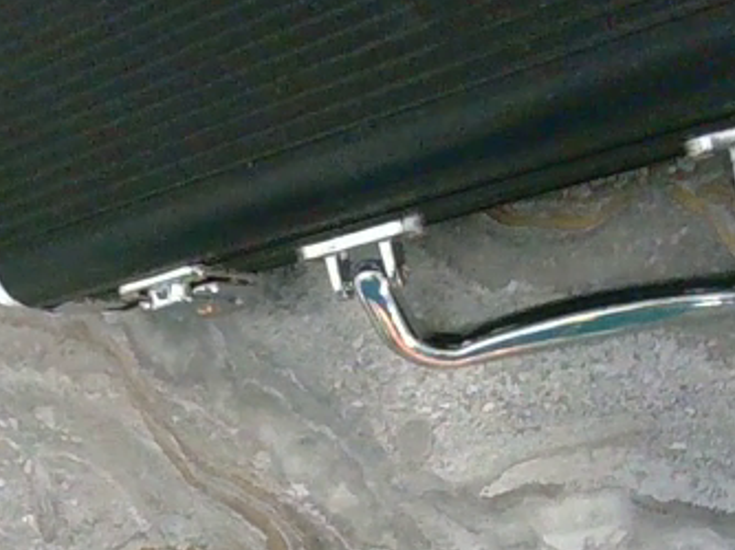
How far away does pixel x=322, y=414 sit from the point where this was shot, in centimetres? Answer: Approximately 25.5 cm.
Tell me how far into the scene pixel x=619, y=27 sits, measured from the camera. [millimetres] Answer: 168 mm or so.
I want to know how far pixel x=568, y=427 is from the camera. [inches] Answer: 9.0 in.
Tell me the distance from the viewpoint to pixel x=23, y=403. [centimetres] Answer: It's roughly 30.0 cm from the lens.
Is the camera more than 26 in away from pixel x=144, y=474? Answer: Nope
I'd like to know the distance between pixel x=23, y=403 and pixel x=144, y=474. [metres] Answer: approx 0.059 m
